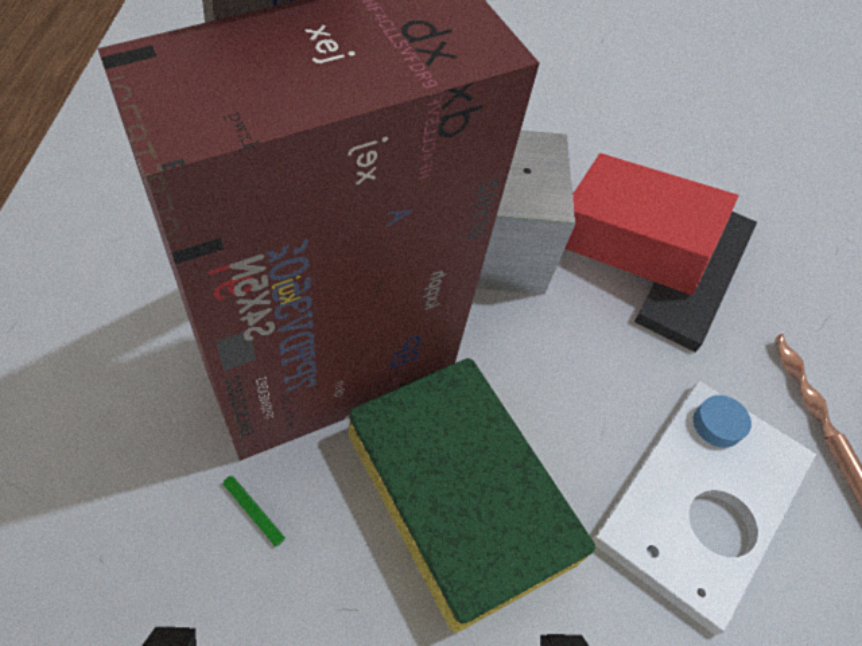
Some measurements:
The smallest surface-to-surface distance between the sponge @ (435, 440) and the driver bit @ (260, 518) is 5.1 centimetres.
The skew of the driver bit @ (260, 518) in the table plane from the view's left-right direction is 45 degrees.
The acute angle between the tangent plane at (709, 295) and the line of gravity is 90 degrees.
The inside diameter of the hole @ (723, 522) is 3.3 centimetres.
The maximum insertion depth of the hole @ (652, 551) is 0.4 centimetres.
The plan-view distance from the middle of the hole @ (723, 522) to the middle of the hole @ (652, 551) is 4.0 centimetres.
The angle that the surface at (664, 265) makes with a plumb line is 0 degrees.
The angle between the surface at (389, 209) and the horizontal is 90 degrees.
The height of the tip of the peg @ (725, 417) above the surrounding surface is 0.9 centimetres.
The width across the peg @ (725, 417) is 2.6 centimetres.
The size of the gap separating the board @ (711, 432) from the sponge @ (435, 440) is 1.1 centimetres.
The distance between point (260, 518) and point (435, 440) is 9.3 centimetres.
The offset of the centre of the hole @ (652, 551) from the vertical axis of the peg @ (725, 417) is 8.2 centimetres.
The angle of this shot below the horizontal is 57 degrees.
